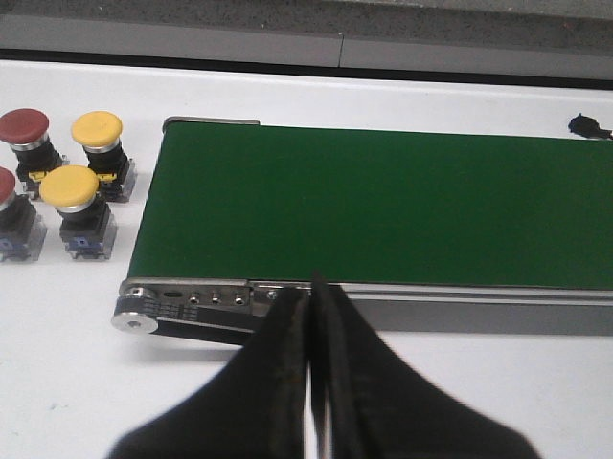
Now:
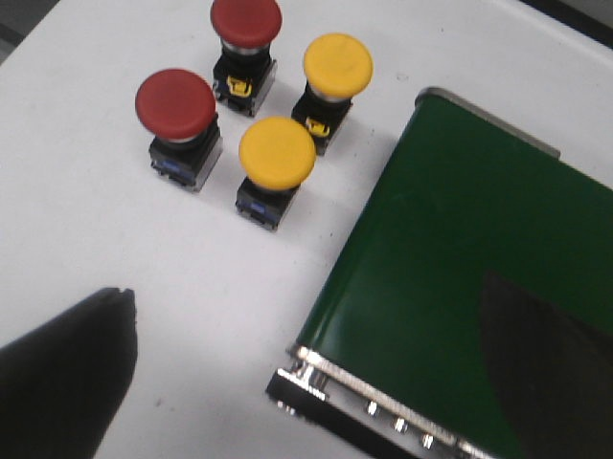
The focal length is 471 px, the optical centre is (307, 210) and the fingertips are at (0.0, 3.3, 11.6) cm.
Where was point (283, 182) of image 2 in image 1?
[81, 198]
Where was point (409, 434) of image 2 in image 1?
[224, 302]
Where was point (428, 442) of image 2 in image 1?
[239, 300]
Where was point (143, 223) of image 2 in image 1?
out of view
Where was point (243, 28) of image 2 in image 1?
[21, 130]
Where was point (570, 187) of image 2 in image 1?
[270, 134]
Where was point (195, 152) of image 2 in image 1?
[16, 223]
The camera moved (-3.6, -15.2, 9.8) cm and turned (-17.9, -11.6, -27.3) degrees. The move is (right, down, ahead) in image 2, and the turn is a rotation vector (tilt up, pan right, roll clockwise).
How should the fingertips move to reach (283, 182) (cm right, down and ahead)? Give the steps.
Same point in image 1: (81, 198)
Lens distortion: small
Without the rotation = (81, 198) rotated by (17.9, 11.6, 27.3) degrees = (238, -29)
Disparity in y = -29 − 182 = -211 px
Pixels from centre = -29 − 210 = -239 px
Depth = (focal length × move down − pixels from centre × move ahead) ÷ disparity = (471 × (-15.2) − (-239) × 9.8) ÷ (-211) = (-7159.2 − (-2342.2)) ÷ (-211) = -4817 ÷ (-211) = 22.8 cm
Right of the camera = (x − centre x) × depth ÷ focal length = (283 − 307) × 22.8 ÷ 471 = -1.2 cm
Down from the camera = (y − centre y) × depth ÷ focal length = (182 − 210) × 22.8 ÷ 471 = -1.4 cm
Offset = (right, down, depth) − fingertips = (-1.2, -1.4, 22.8) − (0.0, 3.3, 11.6) = (-1.2, -4.7, 11.2) cm
Would the fingertips close on that exact spot? no
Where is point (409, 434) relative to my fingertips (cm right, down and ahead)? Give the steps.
Same point in image 1: (224, 302)
Lens distortion: small
Without the rotation = (224, 302) rotated by (17.9, 11.6, 27.3) degrees = (320, 133)
Disparity in y = 133 − 434 = -301 px
Pixels from centre = 133 − 210 = -77 px
Depth = (focal length × move down − pixels from centre × move ahead) ÷ disparity = (471 × (-15.2) − (-77) × 9.8) ÷ (-301) = (-7159.2 − (-754.6)) ÷ (-301) = -6404.6 ÷ (-301) = 21.3 cm
Right of the camera = (x − centre x) × depth ÷ focal length = (409 − 307) × 21.3 ÷ 471 = 4.6 cm
Down from the camera = (y − centre y) × depth ÷ focal length = (434 − 210) × 21.3 ÷ 471 = 10.1 cm
Offset = (right, down, depth) − fingertips = (4.6, 10.1, 21.3) − (0.0, 3.3, 11.6) = (4.6, 6.8, 9.7) cm
Would the fingertips close on that exact spot? no
